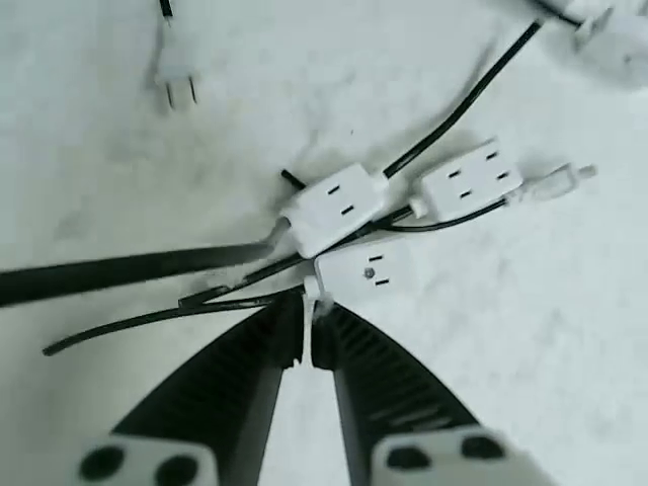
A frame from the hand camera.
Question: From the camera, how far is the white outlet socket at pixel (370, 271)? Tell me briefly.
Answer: The white outlet socket at pixel (370, 271) sits 0.227 metres from the camera.

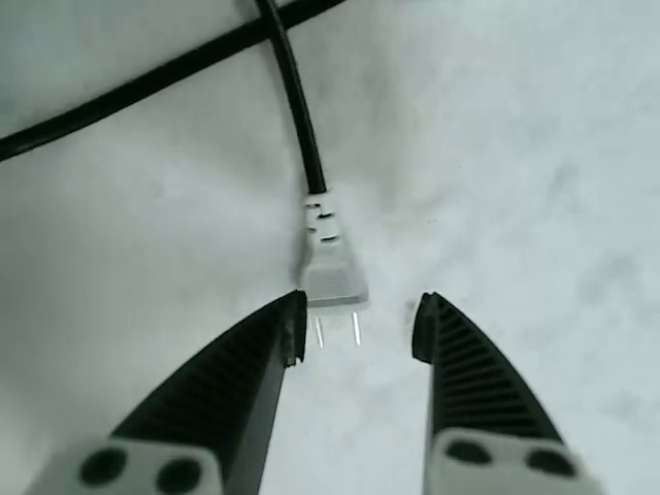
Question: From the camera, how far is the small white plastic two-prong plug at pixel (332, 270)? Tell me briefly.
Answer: The small white plastic two-prong plug at pixel (332, 270) sits 0.154 metres from the camera.

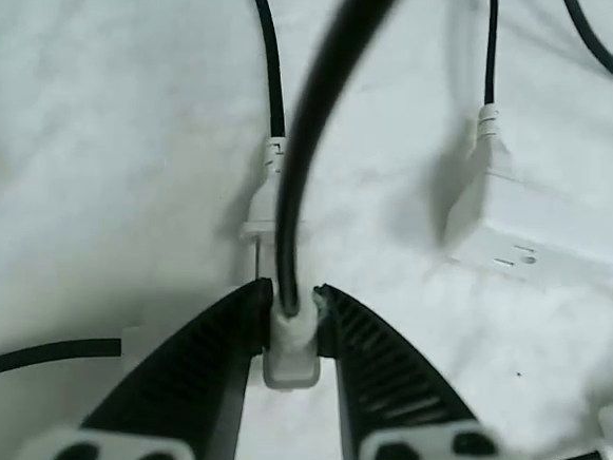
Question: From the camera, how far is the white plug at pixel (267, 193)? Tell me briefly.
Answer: The white plug at pixel (267, 193) sits 0.167 metres from the camera.

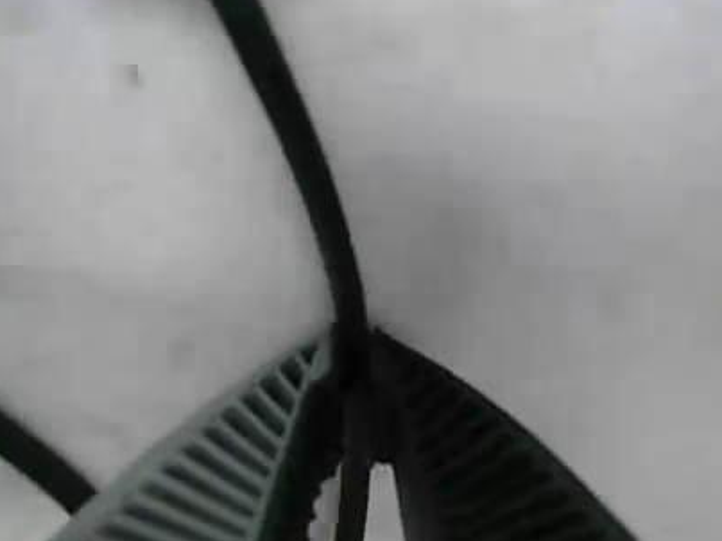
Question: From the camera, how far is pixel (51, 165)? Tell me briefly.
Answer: Pixel (51, 165) sits 0.102 metres from the camera.

